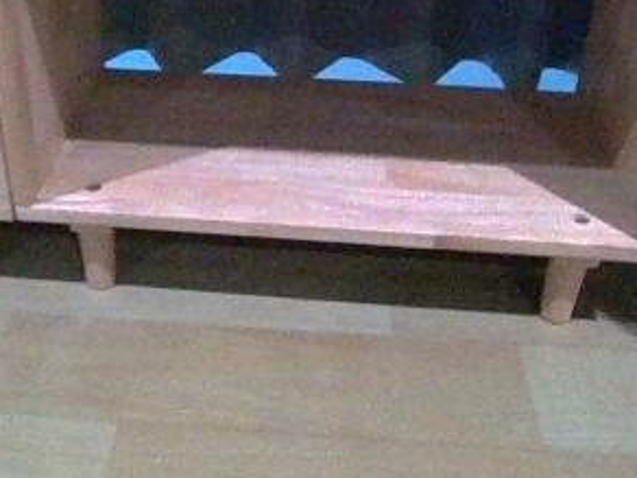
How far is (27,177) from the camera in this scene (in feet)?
2.71

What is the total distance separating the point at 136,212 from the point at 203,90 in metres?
0.21

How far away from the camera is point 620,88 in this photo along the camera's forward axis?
0.88 m

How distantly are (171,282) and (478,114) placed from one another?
379 millimetres

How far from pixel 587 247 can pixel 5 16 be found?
55.6 cm

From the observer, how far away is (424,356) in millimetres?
839

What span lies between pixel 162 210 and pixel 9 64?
195mm

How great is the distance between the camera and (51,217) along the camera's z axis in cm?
81.4

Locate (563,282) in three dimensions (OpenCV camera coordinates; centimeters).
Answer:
(23.1, 3.9, 85.8)

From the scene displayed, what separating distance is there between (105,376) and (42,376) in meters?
0.06

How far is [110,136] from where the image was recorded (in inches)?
35.00

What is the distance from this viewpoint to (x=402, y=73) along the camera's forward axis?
3.365 feet

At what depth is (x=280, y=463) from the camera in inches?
29.26

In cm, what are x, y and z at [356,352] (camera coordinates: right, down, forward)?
(3.4, 10.4, 83.5)

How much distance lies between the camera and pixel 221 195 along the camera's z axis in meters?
0.84

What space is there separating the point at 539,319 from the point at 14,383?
50.0 centimetres

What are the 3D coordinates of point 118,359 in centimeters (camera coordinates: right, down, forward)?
(-18.6, 11.1, 80.9)

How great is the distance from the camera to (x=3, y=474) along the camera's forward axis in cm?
71.1
